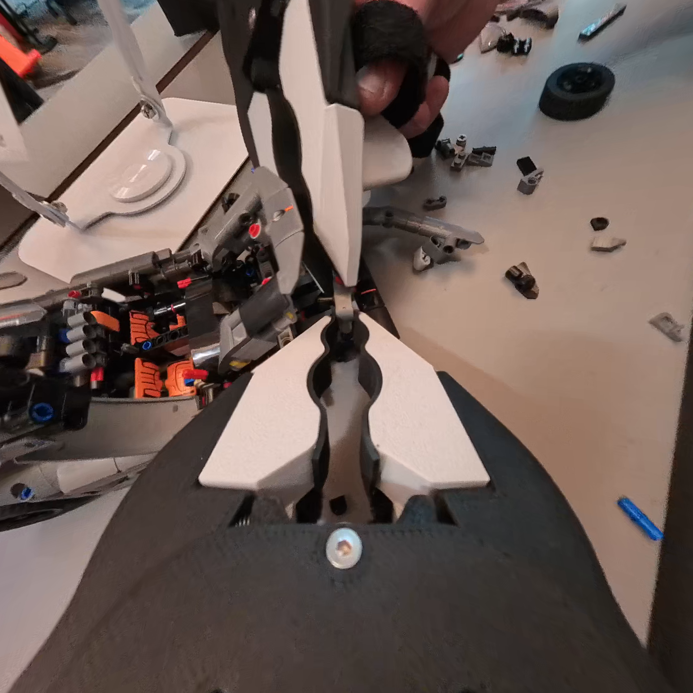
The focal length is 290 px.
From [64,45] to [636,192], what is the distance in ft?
13.081

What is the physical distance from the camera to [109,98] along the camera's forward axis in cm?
34.9

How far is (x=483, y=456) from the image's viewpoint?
69 mm

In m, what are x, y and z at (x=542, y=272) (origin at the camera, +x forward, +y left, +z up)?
(0.175, -0.118, 0.044)

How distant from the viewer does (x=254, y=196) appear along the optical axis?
0.423 ft

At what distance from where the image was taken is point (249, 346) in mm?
123

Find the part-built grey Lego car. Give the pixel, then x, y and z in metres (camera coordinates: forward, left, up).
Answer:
(123,420), at (0.120, 0.092, -0.031)

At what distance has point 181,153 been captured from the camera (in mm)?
268

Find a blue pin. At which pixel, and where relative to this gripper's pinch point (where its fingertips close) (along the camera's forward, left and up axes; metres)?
(639, 523), offset (-0.029, -0.123, -0.090)

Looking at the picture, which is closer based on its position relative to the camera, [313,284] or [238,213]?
[238,213]

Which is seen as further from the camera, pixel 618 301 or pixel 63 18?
pixel 63 18

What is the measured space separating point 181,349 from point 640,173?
0.305m

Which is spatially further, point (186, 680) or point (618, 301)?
point (618, 301)

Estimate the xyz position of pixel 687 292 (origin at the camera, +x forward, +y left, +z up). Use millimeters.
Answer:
(156, -183, 29)

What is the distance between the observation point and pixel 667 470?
0.131 meters

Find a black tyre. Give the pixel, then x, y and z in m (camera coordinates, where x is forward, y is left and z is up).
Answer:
(577, 92), at (0.209, -0.166, 0.183)

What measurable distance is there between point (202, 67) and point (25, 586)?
489 millimetres

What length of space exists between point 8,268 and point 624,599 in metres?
0.475

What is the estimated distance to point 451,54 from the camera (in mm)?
164

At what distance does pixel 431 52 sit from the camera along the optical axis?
0.520 ft
